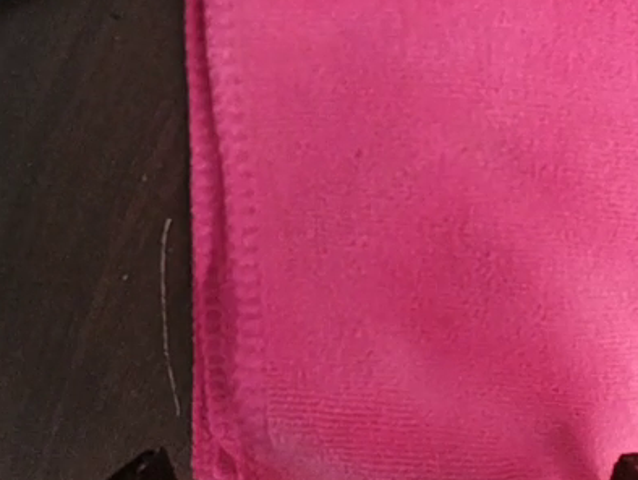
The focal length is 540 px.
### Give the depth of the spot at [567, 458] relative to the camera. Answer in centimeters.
9.8 centimeters.

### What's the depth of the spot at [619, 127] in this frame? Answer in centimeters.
9.8 centimeters.

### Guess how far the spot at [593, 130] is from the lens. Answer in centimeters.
9.9 centimeters.

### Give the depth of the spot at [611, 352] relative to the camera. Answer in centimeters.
10.1 centimeters.

